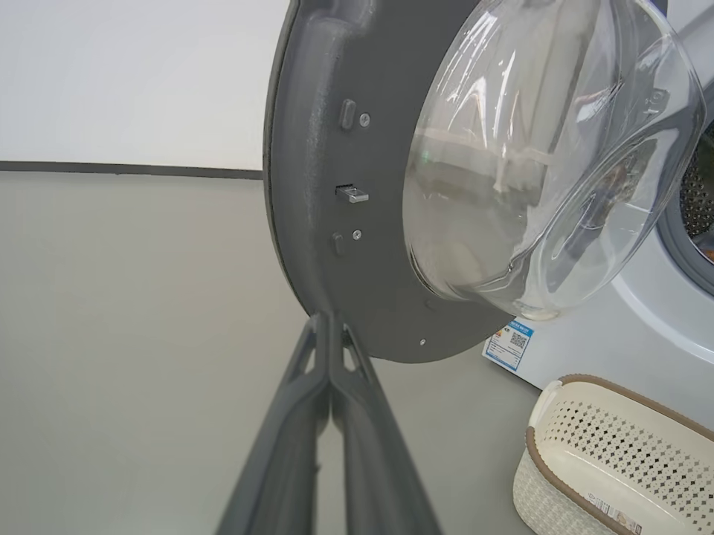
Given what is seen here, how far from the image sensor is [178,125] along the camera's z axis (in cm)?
138.3

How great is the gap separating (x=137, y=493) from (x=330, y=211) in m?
0.512

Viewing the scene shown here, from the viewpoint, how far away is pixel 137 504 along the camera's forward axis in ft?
1.523

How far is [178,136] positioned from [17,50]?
0.646m

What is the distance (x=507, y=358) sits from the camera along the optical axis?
70.3cm

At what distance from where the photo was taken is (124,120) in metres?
1.361

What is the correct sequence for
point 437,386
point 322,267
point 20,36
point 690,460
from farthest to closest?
point 20,36, point 437,386, point 690,460, point 322,267

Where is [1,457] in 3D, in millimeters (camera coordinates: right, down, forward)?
(-522, 281, 487)

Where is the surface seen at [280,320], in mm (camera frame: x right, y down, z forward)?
(-176, 121, 810)

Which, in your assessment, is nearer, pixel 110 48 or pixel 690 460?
pixel 690 460

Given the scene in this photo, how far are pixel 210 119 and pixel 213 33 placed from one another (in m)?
0.301

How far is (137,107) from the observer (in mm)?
1338

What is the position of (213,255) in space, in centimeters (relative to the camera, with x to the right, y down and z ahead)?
(-41.9, -3.5, 102.3)

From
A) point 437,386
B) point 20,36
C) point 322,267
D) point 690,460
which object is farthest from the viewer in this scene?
point 20,36

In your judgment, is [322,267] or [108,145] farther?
[108,145]

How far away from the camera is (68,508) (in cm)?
44.5

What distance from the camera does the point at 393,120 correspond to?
22.2 cm

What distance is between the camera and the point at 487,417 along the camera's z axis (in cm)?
64.3

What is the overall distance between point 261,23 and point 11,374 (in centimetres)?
127.1

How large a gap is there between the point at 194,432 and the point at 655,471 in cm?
69.3

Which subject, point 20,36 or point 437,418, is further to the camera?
point 20,36

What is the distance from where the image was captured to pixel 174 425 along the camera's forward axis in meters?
0.570

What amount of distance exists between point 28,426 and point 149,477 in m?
0.237
